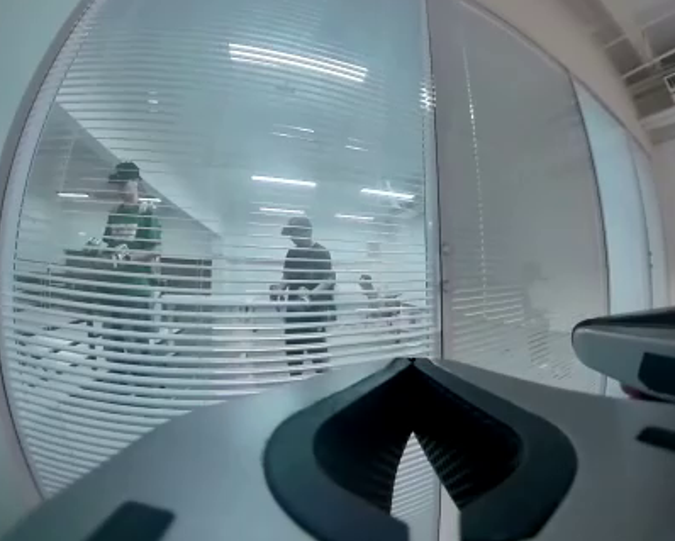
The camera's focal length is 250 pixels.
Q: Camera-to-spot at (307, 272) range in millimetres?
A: About 538 mm.
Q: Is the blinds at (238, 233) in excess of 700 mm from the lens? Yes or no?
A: No.
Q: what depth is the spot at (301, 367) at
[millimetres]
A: About 525 mm.
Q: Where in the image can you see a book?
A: Not found.
